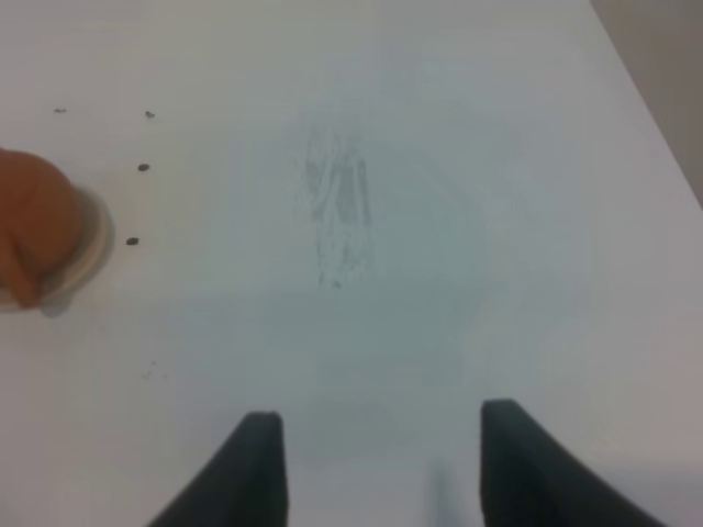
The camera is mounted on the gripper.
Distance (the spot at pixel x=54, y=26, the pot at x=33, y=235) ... 28.9 cm
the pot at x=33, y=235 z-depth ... 39.6 cm
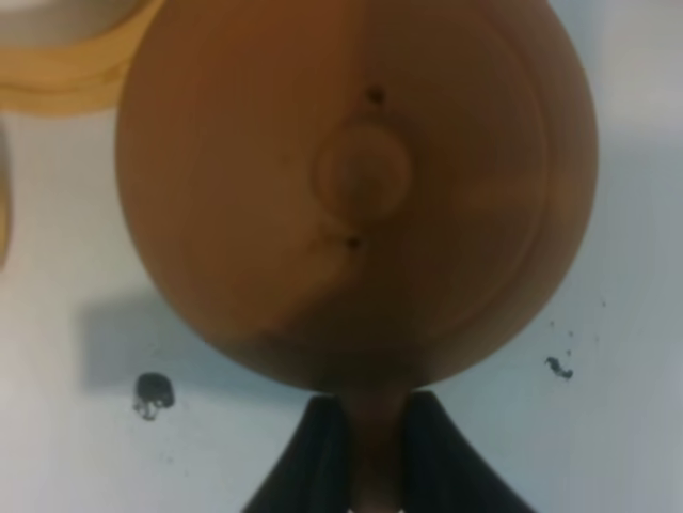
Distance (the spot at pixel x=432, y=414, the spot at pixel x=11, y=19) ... 9.8 cm
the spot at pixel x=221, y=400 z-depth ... 16.2 cm
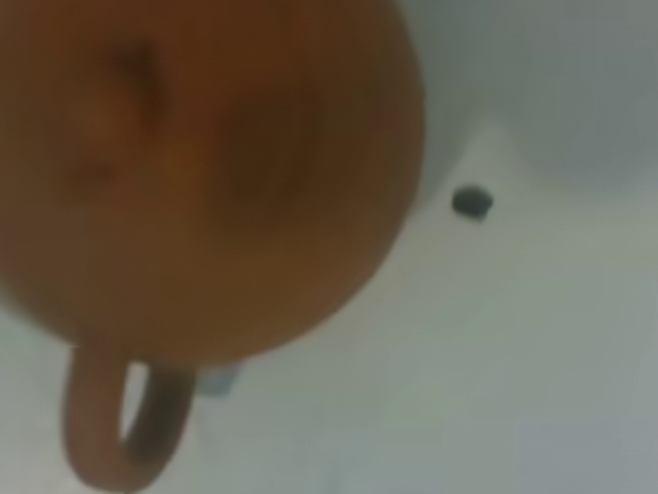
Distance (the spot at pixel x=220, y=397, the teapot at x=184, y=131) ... 9.3 cm
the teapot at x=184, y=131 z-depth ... 21.3 cm
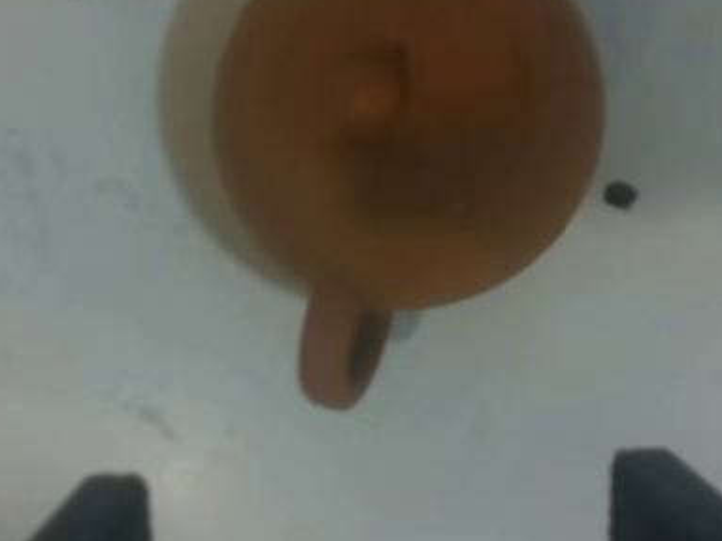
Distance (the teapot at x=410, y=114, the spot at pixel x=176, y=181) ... 9.9 cm
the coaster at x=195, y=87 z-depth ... 30.1 cm
